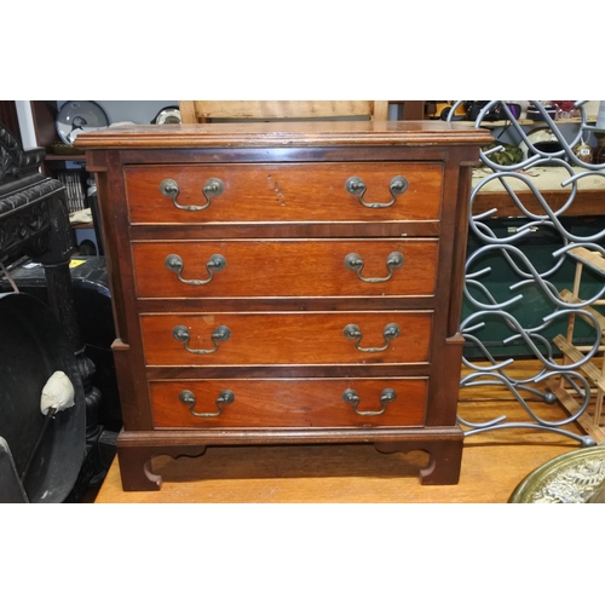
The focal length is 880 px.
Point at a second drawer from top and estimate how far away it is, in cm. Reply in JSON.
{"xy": [286, 268], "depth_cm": 134.0}
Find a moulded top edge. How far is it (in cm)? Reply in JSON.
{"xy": [286, 134], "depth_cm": 128.3}
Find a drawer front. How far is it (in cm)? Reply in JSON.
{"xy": [282, 191], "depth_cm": 130.5}
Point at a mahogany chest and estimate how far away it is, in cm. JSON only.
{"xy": [284, 284], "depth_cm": 134.9}
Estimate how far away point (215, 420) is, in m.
1.43
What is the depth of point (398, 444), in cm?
143.7
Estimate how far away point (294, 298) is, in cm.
135.6
